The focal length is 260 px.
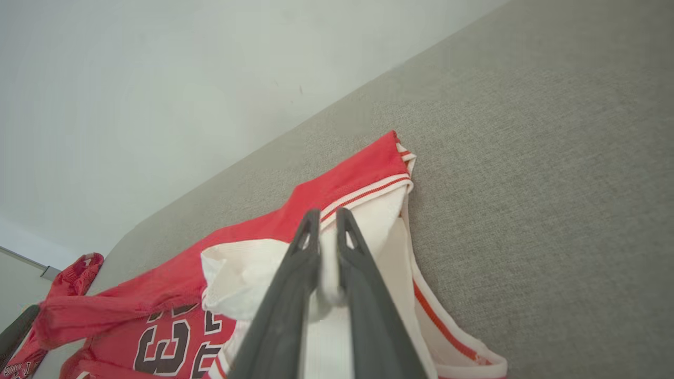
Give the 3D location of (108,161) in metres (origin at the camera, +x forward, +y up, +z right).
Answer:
(0.664, 0.125, -0.607)

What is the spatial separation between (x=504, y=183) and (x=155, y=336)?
0.314 metres

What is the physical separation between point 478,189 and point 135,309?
33.9 cm

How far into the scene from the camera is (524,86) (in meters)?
0.188

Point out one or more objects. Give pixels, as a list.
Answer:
- garment (337, 184)

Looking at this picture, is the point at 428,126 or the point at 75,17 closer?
the point at 428,126

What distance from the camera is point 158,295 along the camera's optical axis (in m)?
0.256

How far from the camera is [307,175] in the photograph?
0.876 ft

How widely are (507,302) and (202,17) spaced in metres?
0.597

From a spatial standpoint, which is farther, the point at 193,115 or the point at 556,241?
the point at 193,115

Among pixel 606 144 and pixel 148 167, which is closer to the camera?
pixel 606 144

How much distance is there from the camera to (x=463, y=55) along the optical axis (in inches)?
10.45

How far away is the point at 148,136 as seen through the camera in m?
0.609

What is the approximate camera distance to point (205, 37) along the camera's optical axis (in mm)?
468

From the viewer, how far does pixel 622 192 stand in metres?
0.117

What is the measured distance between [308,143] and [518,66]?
0.221 m

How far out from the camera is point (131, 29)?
0.460 meters

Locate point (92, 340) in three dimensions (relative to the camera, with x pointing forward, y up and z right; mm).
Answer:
(304, -163, -302)
